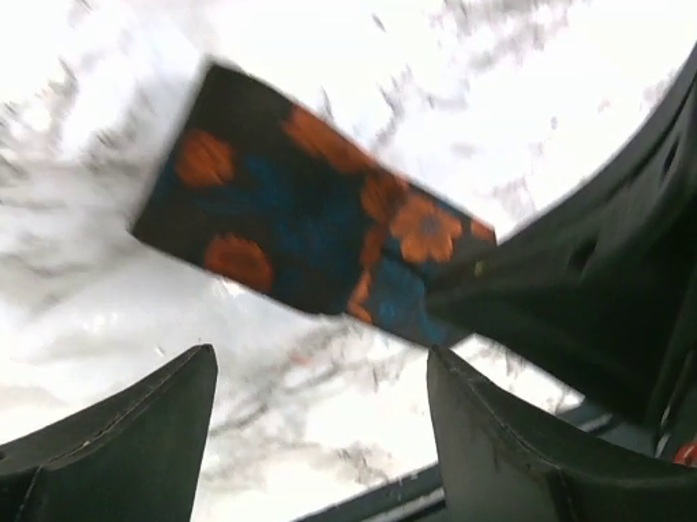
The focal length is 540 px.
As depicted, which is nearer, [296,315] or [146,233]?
[146,233]

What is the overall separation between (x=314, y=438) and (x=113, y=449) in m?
0.202

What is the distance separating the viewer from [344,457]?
28.6 centimetres

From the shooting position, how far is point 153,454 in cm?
9.9

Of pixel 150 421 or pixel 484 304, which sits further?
pixel 484 304

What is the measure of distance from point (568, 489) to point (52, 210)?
0.202 meters

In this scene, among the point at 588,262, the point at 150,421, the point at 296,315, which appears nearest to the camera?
the point at 150,421

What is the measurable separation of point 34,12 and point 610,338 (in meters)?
0.212

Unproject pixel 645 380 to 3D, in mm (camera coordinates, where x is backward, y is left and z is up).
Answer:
(-139, -78, -32)

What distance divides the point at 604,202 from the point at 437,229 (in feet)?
0.468

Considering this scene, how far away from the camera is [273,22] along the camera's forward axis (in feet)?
0.736

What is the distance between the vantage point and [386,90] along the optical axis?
0.255 meters

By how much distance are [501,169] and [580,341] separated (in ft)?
0.542

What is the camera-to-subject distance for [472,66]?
0.274 meters

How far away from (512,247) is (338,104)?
0.122m

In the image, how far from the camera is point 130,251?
0.706 ft

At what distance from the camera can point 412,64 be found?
0.846 ft

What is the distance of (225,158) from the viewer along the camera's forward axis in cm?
17.7

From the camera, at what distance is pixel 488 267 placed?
16.2 cm

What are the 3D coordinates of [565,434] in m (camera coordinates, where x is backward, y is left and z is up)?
(-0.083, -0.034, -0.027)

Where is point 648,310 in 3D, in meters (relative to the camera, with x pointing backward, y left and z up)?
(-0.128, -0.072, -0.012)

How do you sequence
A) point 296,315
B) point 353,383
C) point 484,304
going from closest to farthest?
point 484,304
point 296,315
point 353,383

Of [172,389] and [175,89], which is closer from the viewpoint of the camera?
[172,389]
